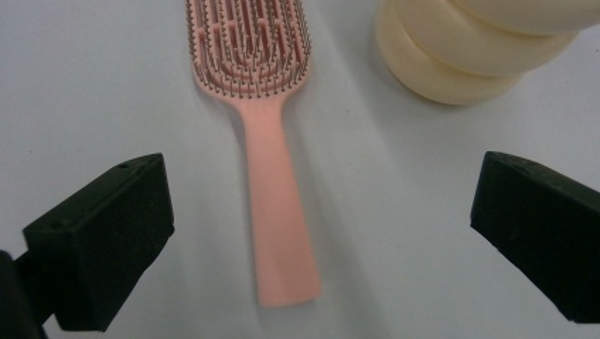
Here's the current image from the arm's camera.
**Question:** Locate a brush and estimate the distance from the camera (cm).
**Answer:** column 269, row 163, 15.7 centimetres

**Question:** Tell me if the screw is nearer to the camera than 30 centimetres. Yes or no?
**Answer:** The camera can't see the screw from here.

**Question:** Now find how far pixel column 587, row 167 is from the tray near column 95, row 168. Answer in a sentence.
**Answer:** I can't find the tray in this picture.

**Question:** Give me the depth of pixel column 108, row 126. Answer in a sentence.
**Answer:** It's roughly 17.7 centimetres from the lens.

